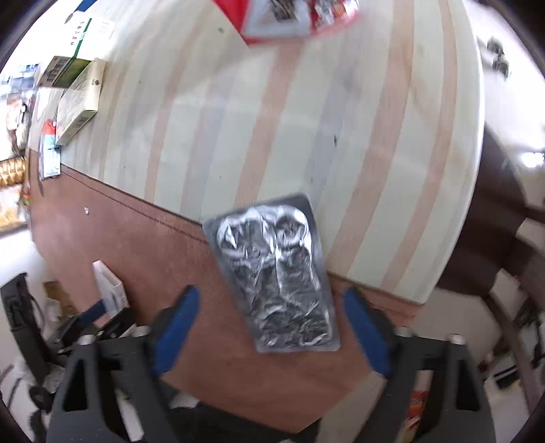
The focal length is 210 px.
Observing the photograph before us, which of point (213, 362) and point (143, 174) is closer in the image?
point (143, 174)

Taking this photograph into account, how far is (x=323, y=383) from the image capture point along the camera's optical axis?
158 millimetres

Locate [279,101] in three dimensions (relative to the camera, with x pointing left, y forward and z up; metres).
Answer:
(-0.006, 0.115, 0.082)

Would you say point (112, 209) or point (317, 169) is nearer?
point (317, 169)

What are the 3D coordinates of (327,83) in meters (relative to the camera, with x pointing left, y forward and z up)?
(-0.035, 0.101, 0.090)

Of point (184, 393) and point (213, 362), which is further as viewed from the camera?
point (184, 393)

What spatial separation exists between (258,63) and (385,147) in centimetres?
9.9

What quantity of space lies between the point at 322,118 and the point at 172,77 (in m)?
0.127

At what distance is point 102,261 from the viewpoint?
0.206 meters

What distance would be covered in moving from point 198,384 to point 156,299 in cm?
13.7

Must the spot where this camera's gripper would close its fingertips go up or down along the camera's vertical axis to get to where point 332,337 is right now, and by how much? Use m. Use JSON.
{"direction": "down", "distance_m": 0.046}

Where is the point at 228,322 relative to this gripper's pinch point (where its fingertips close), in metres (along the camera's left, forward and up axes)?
(0.038, 0.041, -0.043)

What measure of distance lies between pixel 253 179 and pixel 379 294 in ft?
0.387

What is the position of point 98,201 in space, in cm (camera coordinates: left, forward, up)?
(19.7, 18.0, 3.4)

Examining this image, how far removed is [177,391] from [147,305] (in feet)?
0.606

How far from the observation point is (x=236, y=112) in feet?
0.405

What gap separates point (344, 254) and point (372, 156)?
2.49 inches

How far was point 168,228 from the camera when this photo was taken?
164 millimetres

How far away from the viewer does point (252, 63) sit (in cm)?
10.9

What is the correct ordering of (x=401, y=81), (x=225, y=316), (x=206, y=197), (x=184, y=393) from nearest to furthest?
(x=401, y=81) < (x=206, y=197) < (x=225, y=316) < (x=184, y=393)

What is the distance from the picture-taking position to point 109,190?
0.573 ft

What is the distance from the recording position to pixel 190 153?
141 millimetres

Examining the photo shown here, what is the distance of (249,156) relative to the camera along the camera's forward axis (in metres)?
0.130

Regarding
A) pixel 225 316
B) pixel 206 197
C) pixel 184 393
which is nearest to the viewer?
pixel 206 197

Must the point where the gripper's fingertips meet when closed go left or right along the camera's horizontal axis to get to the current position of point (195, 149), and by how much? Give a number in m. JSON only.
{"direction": "left", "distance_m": 0.056}

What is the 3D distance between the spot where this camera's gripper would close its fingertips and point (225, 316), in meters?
0.068

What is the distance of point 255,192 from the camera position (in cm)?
13.5
